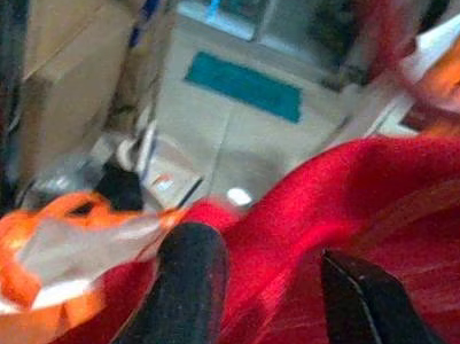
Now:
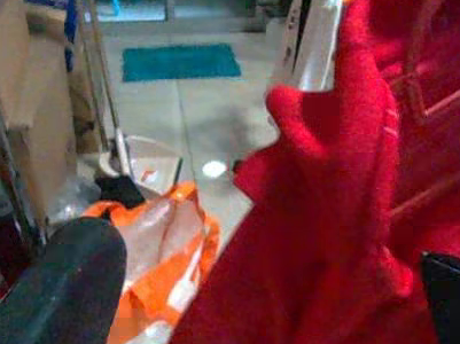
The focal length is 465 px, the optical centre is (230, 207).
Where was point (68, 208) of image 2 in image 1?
[60, 180]
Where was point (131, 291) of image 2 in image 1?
[65, 306]
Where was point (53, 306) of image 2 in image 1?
on the gripper
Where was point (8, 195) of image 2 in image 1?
out of view
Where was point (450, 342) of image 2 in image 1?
on the gripper
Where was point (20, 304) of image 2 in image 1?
on the gripper
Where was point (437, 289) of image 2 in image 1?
on the gripper
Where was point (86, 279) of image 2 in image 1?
on the gripper
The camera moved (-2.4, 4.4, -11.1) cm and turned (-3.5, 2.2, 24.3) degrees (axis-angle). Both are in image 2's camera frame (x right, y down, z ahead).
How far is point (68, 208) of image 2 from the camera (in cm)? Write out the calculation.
Same point in image 1: (60, 180)
Lens distortion: small
With the camera's turn undone = (60, 180) rotated by (3.5, -2.2, -24.3) degrees = (38, 229)
Parallax in x = 38 − 68 = -30 px
Pixels from centre = 38 − 230 = -192 px
Depth = (focal length × move right − pixels from centre × move ahead) / parallax = (465 × (-2.4) − (-192) × (-11.1)) / (-30) = (-1116 − 2131.2) / (-30) = -3247.2 / (-30) = 108.2 cm
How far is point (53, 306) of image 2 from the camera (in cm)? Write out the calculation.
Same point in image 1: it moves with the camera, so can't triangulate
Depth ≈ 6.9 cm
